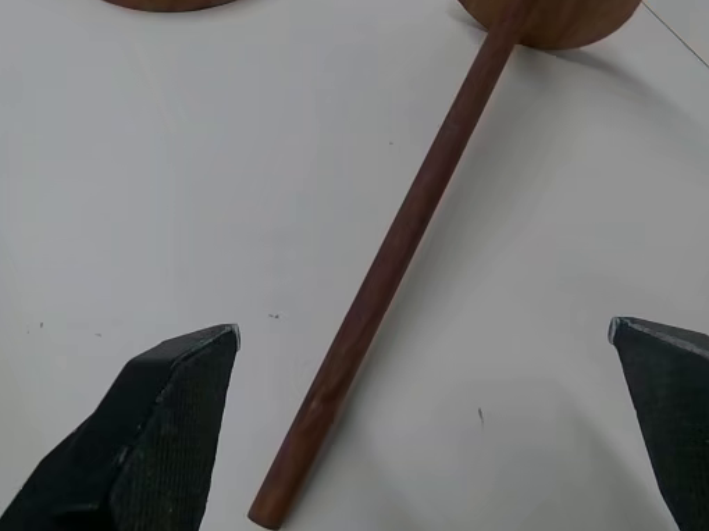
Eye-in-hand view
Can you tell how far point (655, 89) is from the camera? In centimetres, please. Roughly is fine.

Point (655, 89) sits about 23 centimetres away.

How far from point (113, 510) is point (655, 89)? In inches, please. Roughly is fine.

Roughly 10 inches.

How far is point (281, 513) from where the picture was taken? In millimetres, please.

Estimated at 142 millimetres.

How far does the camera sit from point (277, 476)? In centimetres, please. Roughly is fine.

14 centimetres or so.

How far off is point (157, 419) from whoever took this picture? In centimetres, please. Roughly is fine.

I'd say 7 centimetres.

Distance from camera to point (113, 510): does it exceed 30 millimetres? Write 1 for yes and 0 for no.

1

